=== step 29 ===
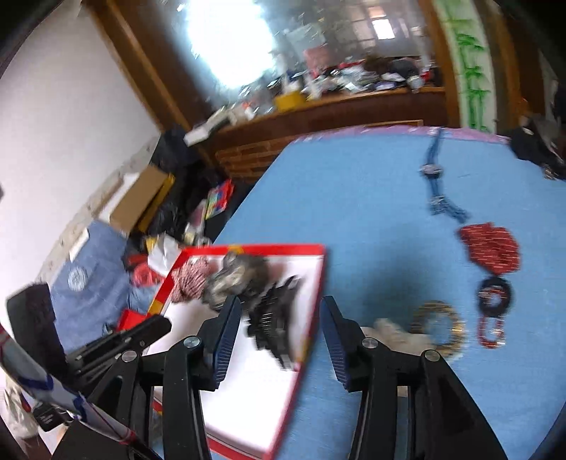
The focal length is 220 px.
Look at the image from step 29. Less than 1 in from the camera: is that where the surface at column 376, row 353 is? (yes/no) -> No.
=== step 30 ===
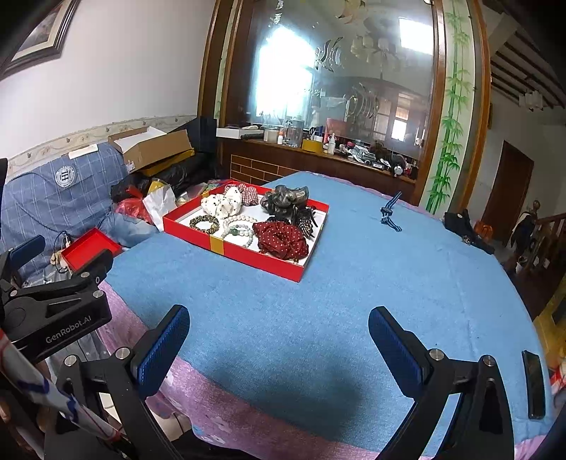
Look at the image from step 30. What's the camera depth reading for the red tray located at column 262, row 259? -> Roughly 12.4 in.
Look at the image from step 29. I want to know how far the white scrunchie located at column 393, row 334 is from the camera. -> The depth is 6.4 in.
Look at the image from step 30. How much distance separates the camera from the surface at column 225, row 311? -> It's about 9.9 in away.
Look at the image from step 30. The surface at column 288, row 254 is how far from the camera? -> I'd say 13.4 in.
